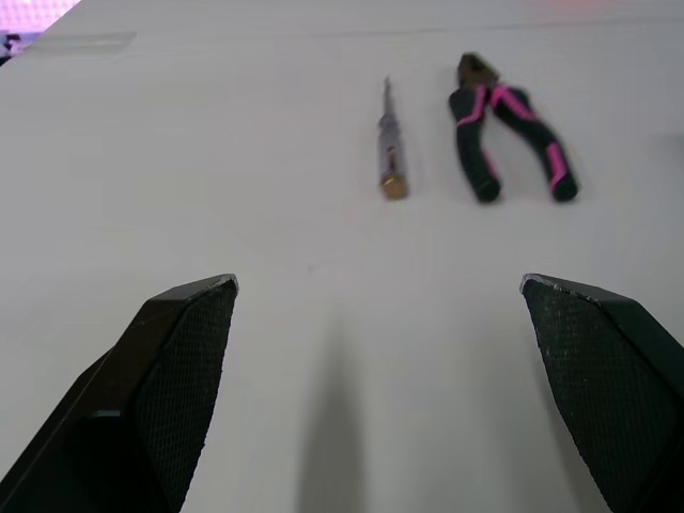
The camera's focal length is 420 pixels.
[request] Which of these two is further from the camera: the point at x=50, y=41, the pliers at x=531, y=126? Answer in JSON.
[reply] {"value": "point at x=50, y=41"}
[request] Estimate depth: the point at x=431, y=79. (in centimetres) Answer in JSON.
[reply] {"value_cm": 30.1}
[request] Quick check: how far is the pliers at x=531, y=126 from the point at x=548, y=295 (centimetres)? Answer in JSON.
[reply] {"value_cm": 18.3}
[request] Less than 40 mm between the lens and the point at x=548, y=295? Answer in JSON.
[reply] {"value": false}
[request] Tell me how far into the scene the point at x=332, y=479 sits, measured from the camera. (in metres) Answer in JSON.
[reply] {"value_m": 0.128}
